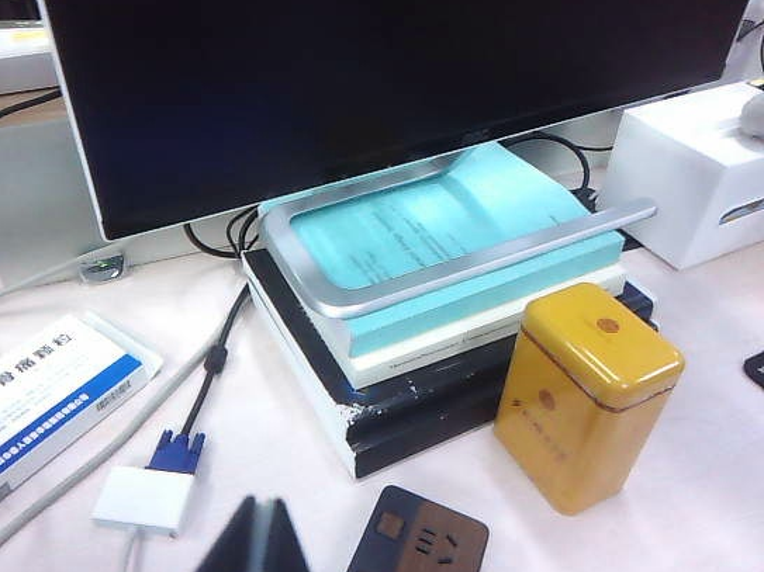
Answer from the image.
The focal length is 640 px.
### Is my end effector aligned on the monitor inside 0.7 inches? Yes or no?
no

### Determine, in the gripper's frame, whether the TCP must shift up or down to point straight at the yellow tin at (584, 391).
down

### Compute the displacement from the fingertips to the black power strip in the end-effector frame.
2.4 inches right; 10.3 inches down; 7.4 inches forward

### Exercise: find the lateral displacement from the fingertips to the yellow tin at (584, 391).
6.2 inches right

